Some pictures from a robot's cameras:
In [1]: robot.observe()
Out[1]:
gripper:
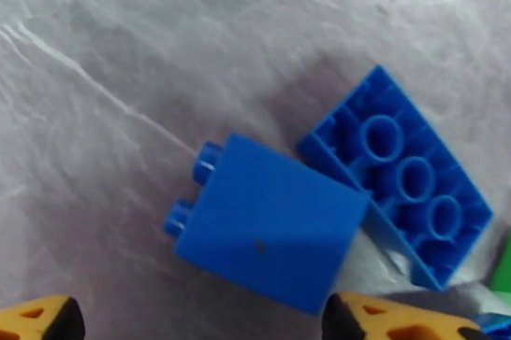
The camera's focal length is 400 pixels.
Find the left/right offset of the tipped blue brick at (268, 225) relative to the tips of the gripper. 1.2 cm right, approximately.
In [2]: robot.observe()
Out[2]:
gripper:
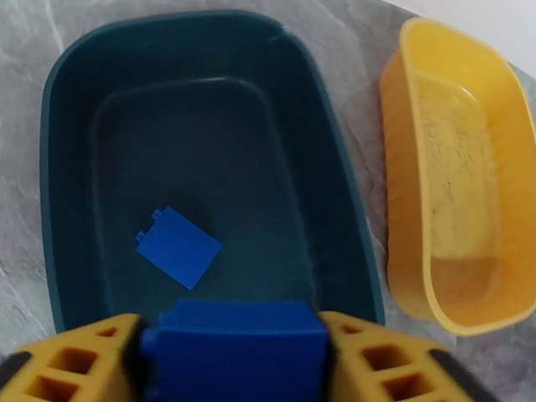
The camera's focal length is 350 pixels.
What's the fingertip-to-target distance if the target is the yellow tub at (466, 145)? The fingertips are 29.6 cm from the yellow tub at (466, 145).
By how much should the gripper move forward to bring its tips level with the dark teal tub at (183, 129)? Still 17.0 cm.
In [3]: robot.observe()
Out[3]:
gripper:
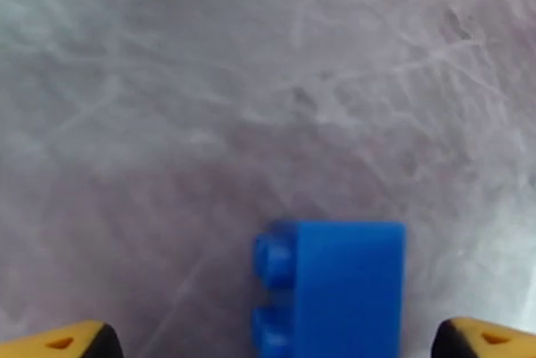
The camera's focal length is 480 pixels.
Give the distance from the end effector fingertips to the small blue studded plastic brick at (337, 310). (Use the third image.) Around 2.1 cm to the small blue studded plastic brick at (337, 310).
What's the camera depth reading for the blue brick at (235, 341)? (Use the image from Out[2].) That's 6.4 cm.
